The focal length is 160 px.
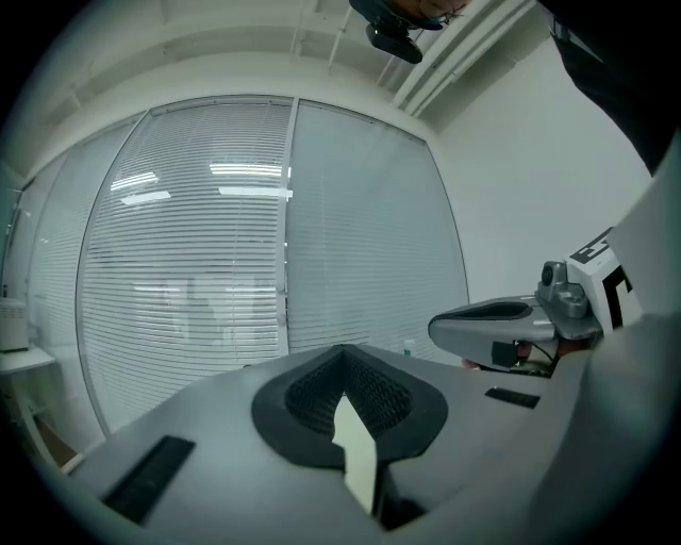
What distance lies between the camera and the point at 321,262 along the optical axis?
638 millimetres

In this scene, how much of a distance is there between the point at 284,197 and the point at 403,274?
2.167ft

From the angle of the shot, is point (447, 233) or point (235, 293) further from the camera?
point (447, 233)

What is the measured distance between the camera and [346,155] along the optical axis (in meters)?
0.802

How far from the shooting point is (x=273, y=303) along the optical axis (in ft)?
1.793

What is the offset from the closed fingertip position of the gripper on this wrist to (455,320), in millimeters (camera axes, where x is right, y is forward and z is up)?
(86, 3, 11)

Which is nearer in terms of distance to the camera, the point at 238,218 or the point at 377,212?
the point at 238,218

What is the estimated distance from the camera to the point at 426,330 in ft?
2.502

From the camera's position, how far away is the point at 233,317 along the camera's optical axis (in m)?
0.494

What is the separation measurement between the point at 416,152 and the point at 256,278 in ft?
4.868

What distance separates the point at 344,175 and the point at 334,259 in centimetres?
46.2

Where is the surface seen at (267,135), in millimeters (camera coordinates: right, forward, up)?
(-392, 662, 709)

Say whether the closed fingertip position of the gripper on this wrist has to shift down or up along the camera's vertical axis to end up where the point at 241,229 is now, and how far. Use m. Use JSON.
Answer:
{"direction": "up", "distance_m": 0.208}

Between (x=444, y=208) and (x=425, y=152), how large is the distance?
0.603 meters

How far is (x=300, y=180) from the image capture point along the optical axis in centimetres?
67.5

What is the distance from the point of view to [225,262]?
1.691ft

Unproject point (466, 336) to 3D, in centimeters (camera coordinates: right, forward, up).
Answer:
(9.3, 9.8, -5.1)

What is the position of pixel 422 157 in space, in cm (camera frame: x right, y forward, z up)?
(69.3, 112.5, 96.3)

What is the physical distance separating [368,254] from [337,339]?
1.265ft

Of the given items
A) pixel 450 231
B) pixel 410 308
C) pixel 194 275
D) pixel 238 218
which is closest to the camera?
pixel 194 275

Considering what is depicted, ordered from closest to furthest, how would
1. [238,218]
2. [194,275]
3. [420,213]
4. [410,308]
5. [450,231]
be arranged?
[194,275] → [238,218] → [410,308] → [420,213] → [450,231]

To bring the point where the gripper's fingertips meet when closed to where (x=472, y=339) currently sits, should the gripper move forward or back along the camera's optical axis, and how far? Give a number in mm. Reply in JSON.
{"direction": "back", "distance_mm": 18}

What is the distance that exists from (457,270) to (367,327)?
30.77 inches

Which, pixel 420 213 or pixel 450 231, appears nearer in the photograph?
pixel 420 213

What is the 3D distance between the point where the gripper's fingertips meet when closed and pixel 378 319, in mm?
610

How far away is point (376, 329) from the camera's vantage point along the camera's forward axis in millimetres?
663

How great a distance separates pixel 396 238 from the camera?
800 mm
